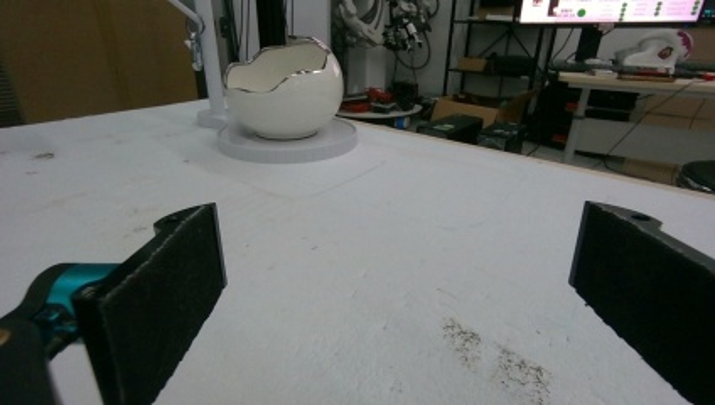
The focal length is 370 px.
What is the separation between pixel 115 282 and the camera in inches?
2.20

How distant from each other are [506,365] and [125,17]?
2.05 meters

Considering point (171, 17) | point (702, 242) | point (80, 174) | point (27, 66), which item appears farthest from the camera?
point (171, 17)

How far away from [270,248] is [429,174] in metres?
0.18

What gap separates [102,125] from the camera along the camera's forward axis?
50.7cm

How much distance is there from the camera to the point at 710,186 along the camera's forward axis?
2.847 feet

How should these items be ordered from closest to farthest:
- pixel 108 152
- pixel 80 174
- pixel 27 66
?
pixel 80 174 < pixel 108 152 < pixel 27 66

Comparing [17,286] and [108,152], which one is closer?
[17,286]

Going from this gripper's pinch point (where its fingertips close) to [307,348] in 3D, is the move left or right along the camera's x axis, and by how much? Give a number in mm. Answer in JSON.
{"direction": "left", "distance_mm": 31}

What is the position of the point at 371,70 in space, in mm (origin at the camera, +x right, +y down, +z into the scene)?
(123, -1088, 3022)

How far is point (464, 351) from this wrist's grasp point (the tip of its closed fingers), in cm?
9.1

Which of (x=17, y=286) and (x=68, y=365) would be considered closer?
(x=68, y=365)

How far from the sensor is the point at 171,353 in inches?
2.75

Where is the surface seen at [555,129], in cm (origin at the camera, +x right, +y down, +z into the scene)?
(125.7, -46.1, 230.9)

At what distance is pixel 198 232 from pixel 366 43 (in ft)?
9.72

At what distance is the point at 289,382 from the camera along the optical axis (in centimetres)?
15.2

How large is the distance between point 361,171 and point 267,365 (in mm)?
235

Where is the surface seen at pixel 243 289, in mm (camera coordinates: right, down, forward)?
(-63, 48, 203)

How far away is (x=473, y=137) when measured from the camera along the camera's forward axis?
180.7 centimetres

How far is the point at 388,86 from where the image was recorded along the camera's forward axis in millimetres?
3286

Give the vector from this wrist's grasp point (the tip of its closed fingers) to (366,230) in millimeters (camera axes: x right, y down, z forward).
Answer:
(-2, 14, 150)

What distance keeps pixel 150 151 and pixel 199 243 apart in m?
0.39

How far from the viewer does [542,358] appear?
0.16 metres

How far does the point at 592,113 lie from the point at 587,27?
1.235 feet

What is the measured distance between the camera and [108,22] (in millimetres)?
1597

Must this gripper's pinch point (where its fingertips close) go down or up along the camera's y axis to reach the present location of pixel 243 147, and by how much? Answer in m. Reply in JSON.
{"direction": "up", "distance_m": 0.064}

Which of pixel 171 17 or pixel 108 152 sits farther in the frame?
pixel 171 17
